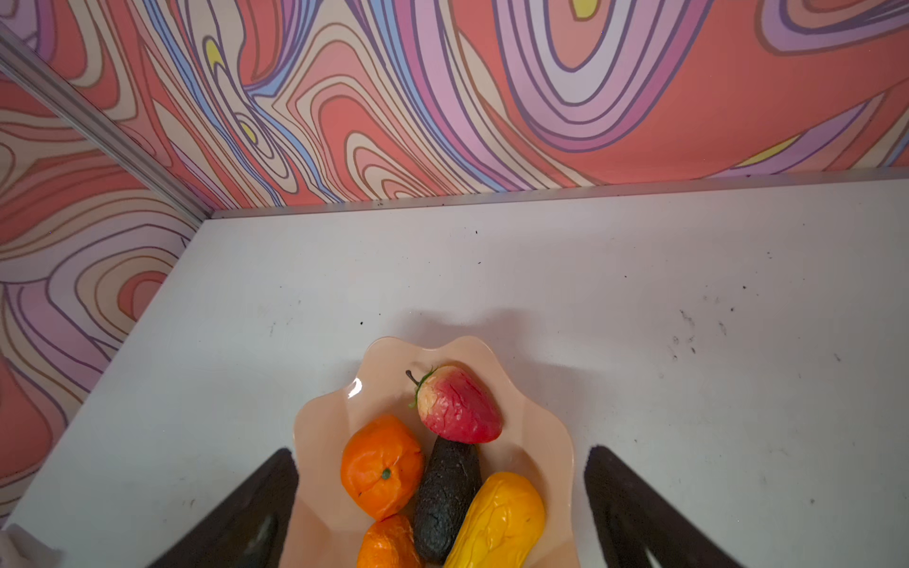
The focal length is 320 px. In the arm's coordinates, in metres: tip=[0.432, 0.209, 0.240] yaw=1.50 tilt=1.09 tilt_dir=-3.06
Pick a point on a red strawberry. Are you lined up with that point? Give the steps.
Red strawberry: pixel (459, 411)
Spot straight below the gripper: (501, 491)
Offset right in the image ≈ -0.027 m
Offset up in the image ≈ 0.052 m
Image right, in the arm's axes = (cos(yaw), sin(yaw)) = (cos(1.50), sin(1.50)) = (0.071, 0.997)
Image up, in the arm's axes = (-sin(yaw), cos(yaw)) = (-0.997, 0.071)
Move = offset right × image right + offset up × image up = -0.027 × (0.071, 0.997) + 0.052 × (-0.997, 0.071) = (-0.054, -0.023) m
Goal = tip + move = (0.432, 0.209) + (-0.054, -0.023) = (0.378, 0.186) m
Distance to move = √((-0.054)² + (-0.023)²) = 0.059 m
Lined up (within 0.02 m)? 0.059 ≥ 0.02, so no
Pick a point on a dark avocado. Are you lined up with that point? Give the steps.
Dark avocado: pixel (452, 482)
Spot straight below the gripper: (501, 491)
Offset right in the image ≈ -0.040 m
Offset up in the image ≈ 0.008 m
Image right, in the arm's axes = (cos(yaw), sin(yaw)) = (cos(1.50), sin(1.50)) = (0.071, 0.997)
Image up, in the arm's axes = (-sin(yaw), cos(yaw)) = (-0.997, 0.071)
Move = offset right × image right + offset up × image up = -0.040 × (0.071, 0.997) + 0.008 × (-0.997, 0.071) = (-0.011, -0.039) m
Goal = tip + move = (0.432, 0.209) + (-0.011, -0.039) = (0.421, 0.170) m
Distance to move = √((-0.011)² + (-0.039)²) = 0.041 m
Lined up (within 0.02 m)? 0.041 ≥ 0.02, so no
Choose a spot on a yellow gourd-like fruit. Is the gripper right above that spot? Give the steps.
Yellow gourd-like fruit: pixel (503, 525)
Spot straight below the gripper: (501, 491)
Offset right in the image ≈ -0.002 m
Offset up in the image ≈ -0.018 m
Image right, in the arm's axes = (cos(yaw), sin(yaw)) = (cos(1.50), sin(1.50)) = (0.071, 0.997)
Image up, in the arm's axes = (-sin(yaw), cos(yaw)) = (-0.997, 0.071)
Move = offset right × image right + offset up × image up = -0.002 × (0.071, 0.997) + (-0.018) × (-0.997, 0.071) = (0.018, -0.003) m
Goal = tip + move = (0.432, 0.209) + (0.018, -0.003) = (0.450, 0.206) m
Distance to move = √(0.018² + (-0.003)²) = 0.018 m
Lined up (within 0.02 m)? 0.018 < 0.02, so yes
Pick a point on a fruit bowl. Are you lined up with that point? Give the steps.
Fruit bowl: pixel (531, 450)
Spot straight below the gripper: (501, 491)
Offset right in the image ≈ 0.024 m
Offset up in the image ≈ 0.027 m
Image right, in the arm's axes = (cos(yaw), sin(yaw)) = (cos(1.50), sin(1.50)) = (0.071, 0.997)
Image up, in the arm's axes = (-sin(yaw), cos(yaw)) = (-0.997, 0.071)
Move = offset right × image right + offset up × image up = 0.024 × (0.071, 0.997) + 0.027 × (-0.997, 0.071) = (-0.025, 0.026) m
Goal = tip + move = (0.432, 0.209) + (-0.025, 0.026) = (0.407, 0.235) m
Distance to move = √((-0.025)² + 0.026²) = 0.036 m
Lined up (within 0.02 m)? 0.036 ≥ 0.02, so no
